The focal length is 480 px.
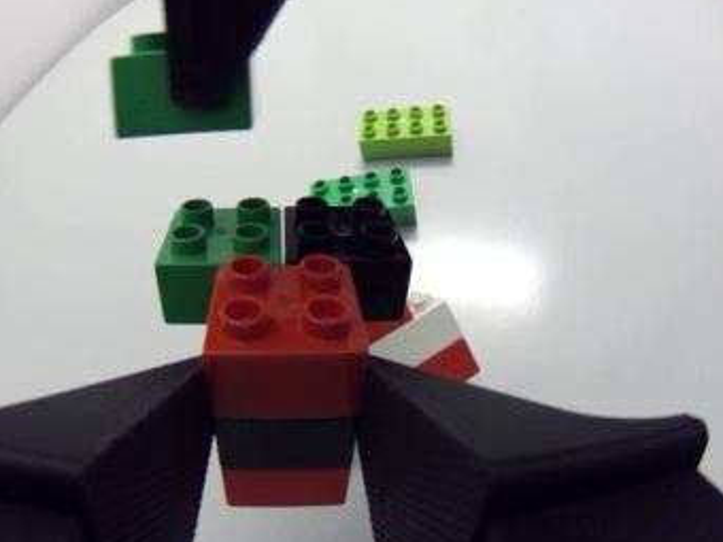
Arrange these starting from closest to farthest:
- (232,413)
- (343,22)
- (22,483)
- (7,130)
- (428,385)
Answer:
(22,483)
(428,385)
(232,413)
(343,22)
(7,130)

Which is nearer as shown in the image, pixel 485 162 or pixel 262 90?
pixel 485 162

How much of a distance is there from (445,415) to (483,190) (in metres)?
0.257

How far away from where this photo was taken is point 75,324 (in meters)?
0.295

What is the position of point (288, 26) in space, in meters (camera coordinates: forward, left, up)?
(0.466, 0.072, 0.261)

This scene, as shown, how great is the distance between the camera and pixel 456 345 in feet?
0.688

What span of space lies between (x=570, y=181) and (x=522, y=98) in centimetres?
8.9

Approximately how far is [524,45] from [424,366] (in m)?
0.314

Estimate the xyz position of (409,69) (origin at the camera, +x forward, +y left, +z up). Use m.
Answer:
(0.383, -0.045, 0.169)

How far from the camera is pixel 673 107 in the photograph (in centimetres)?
30.9

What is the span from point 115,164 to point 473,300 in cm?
32.9

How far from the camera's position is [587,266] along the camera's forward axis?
256 mm

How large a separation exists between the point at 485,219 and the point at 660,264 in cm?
11.3

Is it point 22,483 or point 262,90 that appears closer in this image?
point 22,483

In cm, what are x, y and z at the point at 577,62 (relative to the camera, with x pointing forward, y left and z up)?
(35.4, -19.0, 16.9)

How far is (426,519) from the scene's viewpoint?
57mm

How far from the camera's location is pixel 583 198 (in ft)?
0.922

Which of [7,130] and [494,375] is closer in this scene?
[494,375]

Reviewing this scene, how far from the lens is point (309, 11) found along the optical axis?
0.478 meters

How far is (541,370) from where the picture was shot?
23.1 centimetres

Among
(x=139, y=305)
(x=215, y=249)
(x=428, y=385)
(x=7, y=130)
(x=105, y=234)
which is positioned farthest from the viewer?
(x=7, y=130)

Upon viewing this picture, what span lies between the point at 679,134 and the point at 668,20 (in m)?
0.190

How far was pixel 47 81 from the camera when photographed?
541 millimetres
